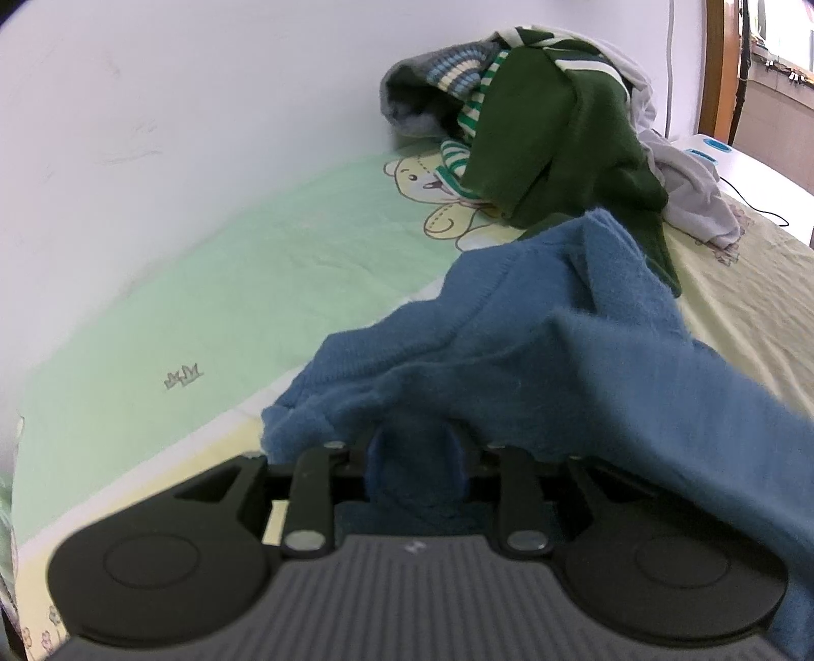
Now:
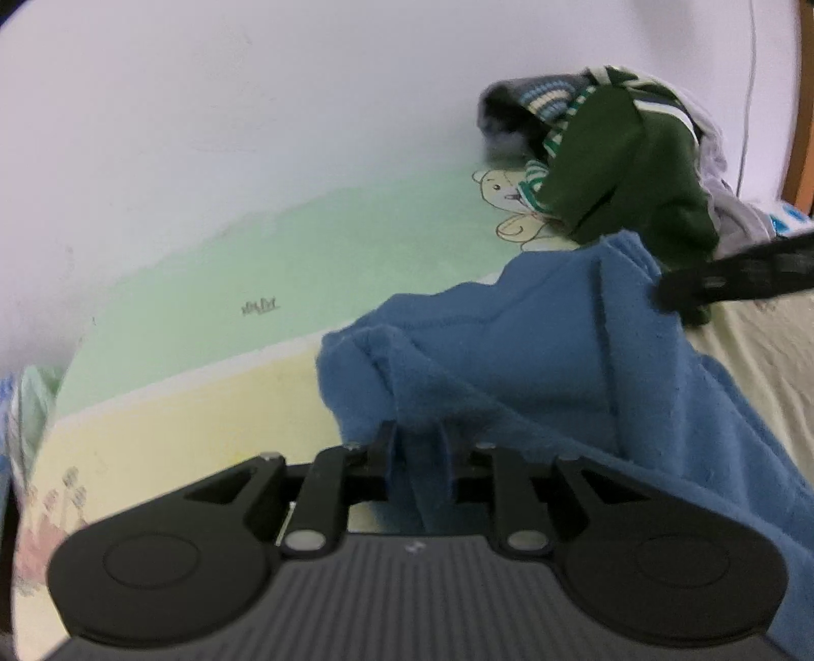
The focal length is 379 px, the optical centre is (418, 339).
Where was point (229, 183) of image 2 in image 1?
[123, 234]
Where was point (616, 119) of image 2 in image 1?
[539, 84]
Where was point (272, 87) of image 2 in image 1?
[150, 115]
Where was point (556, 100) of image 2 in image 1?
[468, 72]
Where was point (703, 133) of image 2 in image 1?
[633, 85]
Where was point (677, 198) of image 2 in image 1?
[619, 159]
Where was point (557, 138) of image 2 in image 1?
[474, 113]
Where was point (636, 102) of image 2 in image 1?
[559, 62]
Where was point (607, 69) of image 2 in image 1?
[518, 30]
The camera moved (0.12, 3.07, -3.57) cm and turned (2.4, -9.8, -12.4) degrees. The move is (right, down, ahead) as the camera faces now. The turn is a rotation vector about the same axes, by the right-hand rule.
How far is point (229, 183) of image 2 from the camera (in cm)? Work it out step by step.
In image 1: (123, 234)
Lens distortion: too large to triangulate
Estimated depth: about 36.1 cm
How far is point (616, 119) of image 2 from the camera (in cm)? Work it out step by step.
In image 1: (539, 84)
Lens distortion: too large to triangulate
Estimated depth: about 26.0 cm
